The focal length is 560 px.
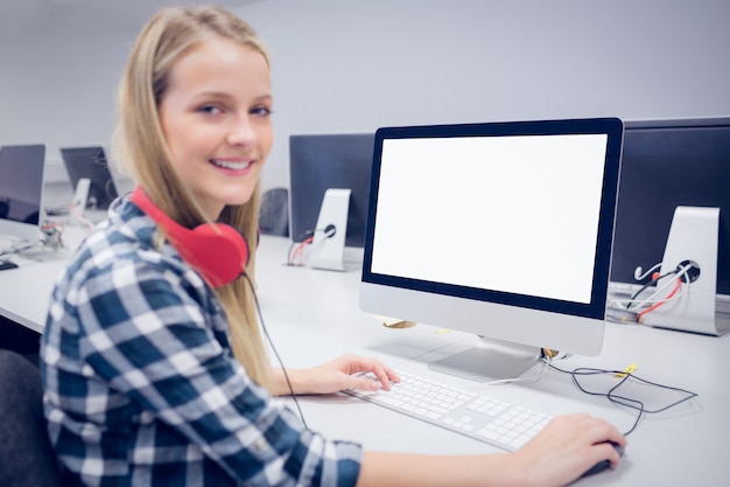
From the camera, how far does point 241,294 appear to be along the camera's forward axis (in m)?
0.83

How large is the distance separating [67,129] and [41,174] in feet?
8.02

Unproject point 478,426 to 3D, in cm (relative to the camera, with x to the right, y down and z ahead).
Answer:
(16, 27, 81)

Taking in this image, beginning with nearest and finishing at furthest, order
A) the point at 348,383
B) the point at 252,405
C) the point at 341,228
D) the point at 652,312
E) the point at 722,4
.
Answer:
1. the point at 252,405
2. the point at 348,383
3. the point at 652,312
4. the point at 341,228
5. the point at 722,4

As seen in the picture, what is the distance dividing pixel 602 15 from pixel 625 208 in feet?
5.59

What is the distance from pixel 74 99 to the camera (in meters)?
4.20

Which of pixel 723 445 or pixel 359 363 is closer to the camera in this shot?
pixel 723 445

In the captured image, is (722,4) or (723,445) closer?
(723,445)

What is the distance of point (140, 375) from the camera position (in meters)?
0.58

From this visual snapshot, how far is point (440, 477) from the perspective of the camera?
660mm

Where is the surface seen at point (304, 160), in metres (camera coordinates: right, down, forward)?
(-0.21, -0.28, 1.92)

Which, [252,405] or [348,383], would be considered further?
[348,383]

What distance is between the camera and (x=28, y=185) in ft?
6.95

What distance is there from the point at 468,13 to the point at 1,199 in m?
2.40

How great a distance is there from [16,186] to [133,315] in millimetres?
1984

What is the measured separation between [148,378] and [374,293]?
63cm

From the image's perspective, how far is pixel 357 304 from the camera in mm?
1515

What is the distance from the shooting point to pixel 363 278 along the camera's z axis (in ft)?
3.84

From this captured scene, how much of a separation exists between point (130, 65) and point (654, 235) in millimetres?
1161

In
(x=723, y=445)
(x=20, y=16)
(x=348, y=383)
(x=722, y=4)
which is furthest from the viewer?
(x=20, y=16)

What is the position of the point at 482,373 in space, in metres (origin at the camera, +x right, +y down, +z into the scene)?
(0.21, 0.24, 1.02)

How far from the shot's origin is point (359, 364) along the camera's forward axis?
1.00 metres

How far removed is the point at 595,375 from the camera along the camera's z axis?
1.03 m
